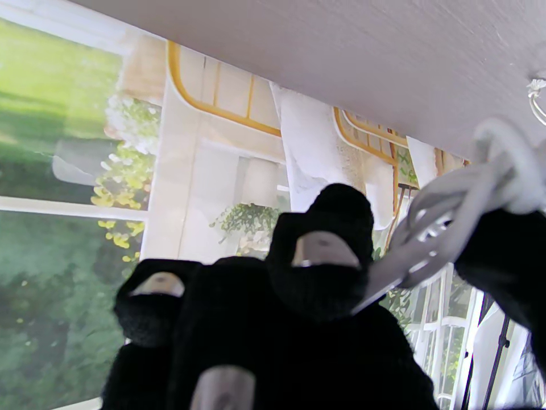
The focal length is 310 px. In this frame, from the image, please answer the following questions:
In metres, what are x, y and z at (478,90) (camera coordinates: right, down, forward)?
(0.228, -0.127, 0.342)

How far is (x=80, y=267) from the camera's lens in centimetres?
33.3

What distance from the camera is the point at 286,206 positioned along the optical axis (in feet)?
1.66

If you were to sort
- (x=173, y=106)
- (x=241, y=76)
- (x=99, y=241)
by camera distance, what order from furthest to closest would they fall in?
(x=241, y=76) > (x=173, y=106) > (x=99, y=241)

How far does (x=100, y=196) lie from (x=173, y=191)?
82mm

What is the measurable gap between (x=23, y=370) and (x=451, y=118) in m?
0.60

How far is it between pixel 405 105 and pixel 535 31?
204 mm

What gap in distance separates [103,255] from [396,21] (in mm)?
367

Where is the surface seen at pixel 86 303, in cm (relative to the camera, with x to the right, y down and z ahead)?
(-20.5, 10.8, 34.0)

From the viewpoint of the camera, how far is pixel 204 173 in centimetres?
41.2

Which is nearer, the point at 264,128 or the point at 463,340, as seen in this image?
the point at 264,128

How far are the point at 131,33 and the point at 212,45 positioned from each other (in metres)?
0.10

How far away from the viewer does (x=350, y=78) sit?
37.4 centimetres

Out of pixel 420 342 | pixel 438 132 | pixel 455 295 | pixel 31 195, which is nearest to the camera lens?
pixel 31 195

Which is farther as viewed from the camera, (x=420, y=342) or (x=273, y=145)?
(x=420, y=342)

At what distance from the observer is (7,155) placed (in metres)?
0.29

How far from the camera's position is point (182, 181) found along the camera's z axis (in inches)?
15.54

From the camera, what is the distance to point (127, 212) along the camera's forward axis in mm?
358

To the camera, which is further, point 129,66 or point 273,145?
point 273,145

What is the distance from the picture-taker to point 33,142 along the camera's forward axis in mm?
301

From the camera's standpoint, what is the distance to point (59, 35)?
0.32m

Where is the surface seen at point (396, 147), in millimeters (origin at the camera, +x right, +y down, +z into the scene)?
(264, -123, 668)

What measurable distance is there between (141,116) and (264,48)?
0.527 feet
